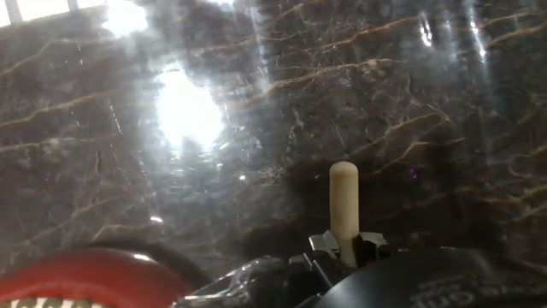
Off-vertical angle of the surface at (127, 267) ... 5°
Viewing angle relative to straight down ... 5°
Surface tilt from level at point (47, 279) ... 76°
